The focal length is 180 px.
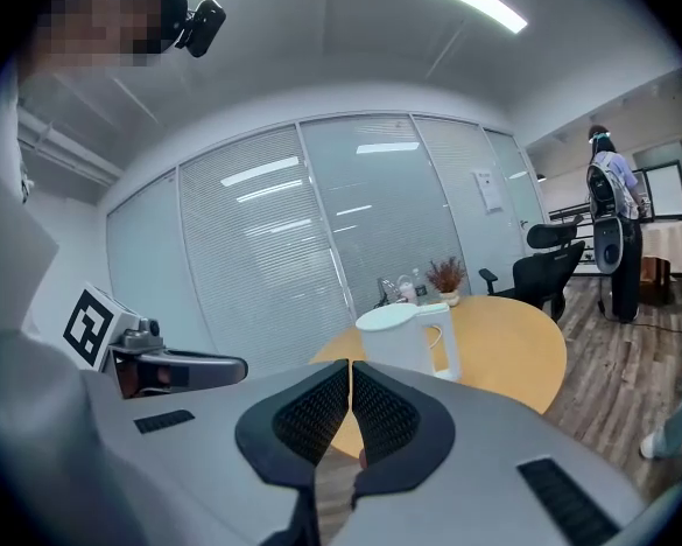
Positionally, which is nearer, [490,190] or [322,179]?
[322,179]

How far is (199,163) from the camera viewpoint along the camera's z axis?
1.089 m

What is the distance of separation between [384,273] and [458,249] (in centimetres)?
73.4

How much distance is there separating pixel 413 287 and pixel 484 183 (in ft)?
4.977

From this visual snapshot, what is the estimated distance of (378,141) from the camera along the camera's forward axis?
1.255m

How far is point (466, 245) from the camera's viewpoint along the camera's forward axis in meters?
1.332

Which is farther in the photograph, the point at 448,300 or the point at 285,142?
the point at 285,142

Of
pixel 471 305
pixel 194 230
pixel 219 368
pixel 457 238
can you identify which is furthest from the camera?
pixel 457 238

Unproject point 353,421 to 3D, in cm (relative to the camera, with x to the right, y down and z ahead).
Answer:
(2.7, 35.8, 35.0)

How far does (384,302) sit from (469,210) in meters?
1.250

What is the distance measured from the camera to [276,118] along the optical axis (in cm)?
117.0

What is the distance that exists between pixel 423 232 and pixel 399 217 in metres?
0.235

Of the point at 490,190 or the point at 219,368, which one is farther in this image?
the point at 490,190

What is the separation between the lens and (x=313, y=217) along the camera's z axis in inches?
46.93

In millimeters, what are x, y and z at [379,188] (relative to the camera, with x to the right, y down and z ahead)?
(289, -648, 1246)

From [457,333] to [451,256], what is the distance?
965 millimetres

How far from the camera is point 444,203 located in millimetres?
1314

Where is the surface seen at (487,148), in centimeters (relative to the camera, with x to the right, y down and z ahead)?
(171.8, -148.1, 142.2)

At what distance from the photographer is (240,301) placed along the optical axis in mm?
1128

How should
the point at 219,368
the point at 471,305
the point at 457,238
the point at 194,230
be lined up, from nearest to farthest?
the point at 219,368
the point at 471,305
the point at 194,230
the point at 457,238

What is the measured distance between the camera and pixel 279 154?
45.92 inches

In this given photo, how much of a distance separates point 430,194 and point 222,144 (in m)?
1.785

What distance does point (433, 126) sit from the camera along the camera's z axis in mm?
1329
